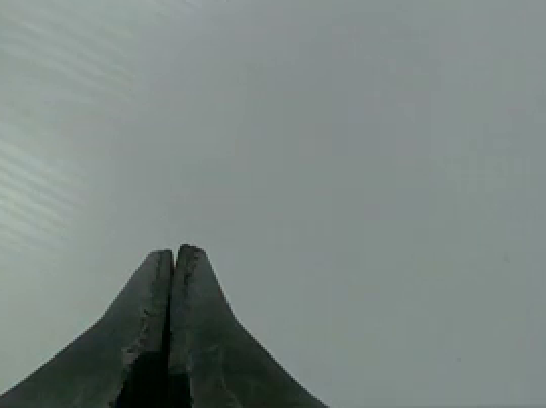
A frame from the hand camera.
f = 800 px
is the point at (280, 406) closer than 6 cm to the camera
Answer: No
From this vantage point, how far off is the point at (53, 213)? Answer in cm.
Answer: 26.7 cm
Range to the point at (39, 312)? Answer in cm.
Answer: 28.4 cm
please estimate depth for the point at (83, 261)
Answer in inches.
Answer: 11.1 in
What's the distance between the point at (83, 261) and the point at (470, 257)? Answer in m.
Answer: 0.172 m
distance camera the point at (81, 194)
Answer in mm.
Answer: 268 mm
